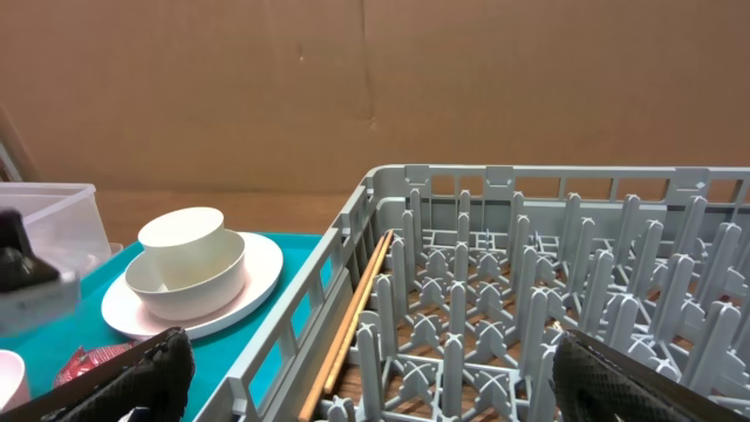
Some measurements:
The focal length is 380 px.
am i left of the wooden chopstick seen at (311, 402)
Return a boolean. false
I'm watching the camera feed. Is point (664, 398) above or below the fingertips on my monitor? below
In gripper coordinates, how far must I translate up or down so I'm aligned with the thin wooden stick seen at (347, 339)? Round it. 16 centimetres down
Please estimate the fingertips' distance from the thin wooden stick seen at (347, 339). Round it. about 23 centimetres
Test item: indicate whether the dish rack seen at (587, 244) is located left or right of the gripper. right
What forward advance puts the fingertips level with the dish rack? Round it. about 22 centimetres
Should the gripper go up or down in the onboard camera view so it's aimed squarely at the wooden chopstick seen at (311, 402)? down
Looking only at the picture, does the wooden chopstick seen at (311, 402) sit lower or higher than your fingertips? lower
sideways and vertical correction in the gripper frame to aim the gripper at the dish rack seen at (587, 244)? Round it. 19 centimetres right, 9 centimetres down
